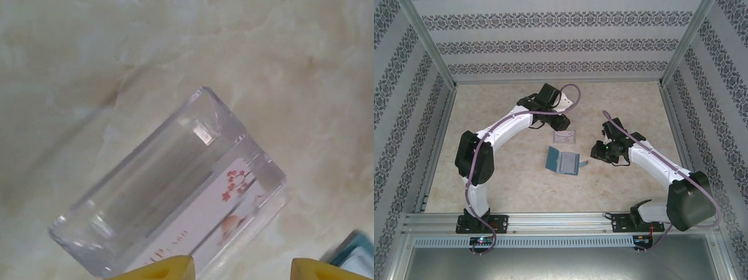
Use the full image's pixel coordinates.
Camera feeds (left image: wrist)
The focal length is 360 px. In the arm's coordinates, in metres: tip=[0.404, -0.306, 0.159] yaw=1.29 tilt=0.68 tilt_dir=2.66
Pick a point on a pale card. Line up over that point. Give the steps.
Pale card: pixel (206, 215)
Going straight down, the gripper lands at: (210, 244)
Offset right in the image ≈ -0.005 m
Offset up in the image ≈ 0.016 m
Image right, in the arm's axes = (cos(yaw), sin(yaw)) = (cos(1.29), sin(1.29)) = (0.277, 0.961)
Image up, in the arm's axes = (-sin(yaw), cos(yaw)) = (-0.961, 0.277)
Move = offset right × image right + offset up × image up = -0.005 × (0.277, 0.961) + 0.016 × (-0.961, 0.277) = (-0.017, 0.000) m
Target = tip + move = (0.404, -0.306) + (-0.017, 0.000) = (0.387, -0.306) m
Distance to move = √((-0.017)² + 0.000²) = 0.017 m
Lined up to begin with (within 0.02 m)? 0.017 < 0.02, so yes
